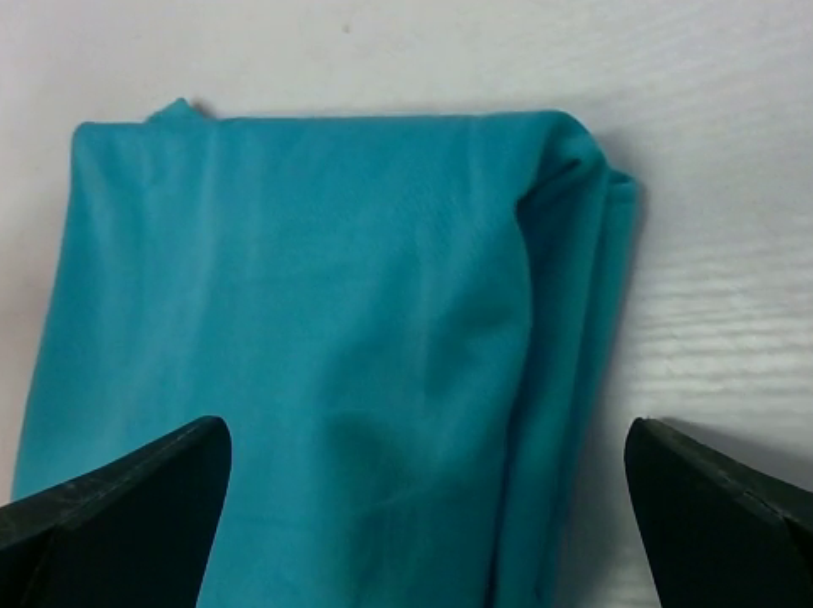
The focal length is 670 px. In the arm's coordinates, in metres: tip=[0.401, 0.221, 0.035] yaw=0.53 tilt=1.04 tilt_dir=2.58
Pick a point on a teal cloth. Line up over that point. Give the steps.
Teal cloth: pixel (386, 294)
Spot straight below the gripper: (430, 420)
Error right in the picture: about -0.015 m
Error up in the picture: about 0.030 m
Picture right, in the arm's axes = (cos(yaw), sin(yaw)) = (cos(0.53), sin(0.53)) = (0.863, 0.506)
Picture up, in the arm's axes = (-sin(yaw), cos(yaw)) = (-0.506, 0.863)
Move = error right * picture right + error up * picture up = -0.015 * (0.863, 0.506) + 0.030 * (-0.506, 0.863) = (-0.028, 0.018) m
New position = tip + move = (0.401, 0.221) + (-0.028, 0.018) = (0.373, 0.239) m
Length of the move = sqrt((-0.028)^2 + 0.018^2) = 0.033 m
Lined up before moving (within 0.02 m)? 0.033 >= 0.02, so no
